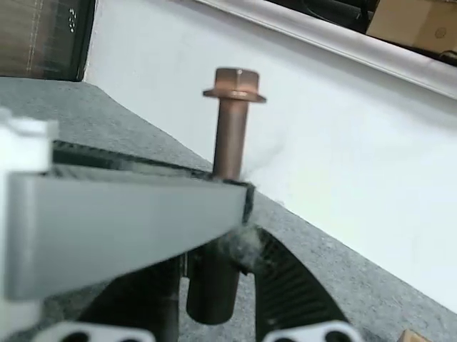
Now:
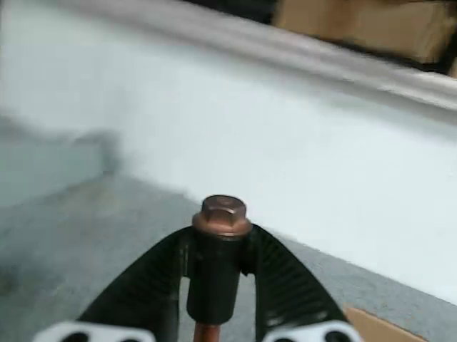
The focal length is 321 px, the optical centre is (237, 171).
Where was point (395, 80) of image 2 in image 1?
out of view
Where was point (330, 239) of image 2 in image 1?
[398, 261]
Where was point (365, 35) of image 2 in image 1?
out of view
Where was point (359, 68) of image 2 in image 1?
[456, 84]
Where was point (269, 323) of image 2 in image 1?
on the gripper
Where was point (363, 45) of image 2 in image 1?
out of view
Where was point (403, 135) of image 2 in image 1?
out of view
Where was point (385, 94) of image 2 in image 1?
out of view
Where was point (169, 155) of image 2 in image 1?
hidden
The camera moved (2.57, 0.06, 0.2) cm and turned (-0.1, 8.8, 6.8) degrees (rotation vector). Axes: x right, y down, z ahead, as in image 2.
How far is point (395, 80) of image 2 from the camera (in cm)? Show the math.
In image 1: out of view, so can't triangulate
Depth ≈ 36.9 cm
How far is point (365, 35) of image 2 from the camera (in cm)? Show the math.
In image 1: out of view, so can't triangulate
Depth ≈ 35.0 cm
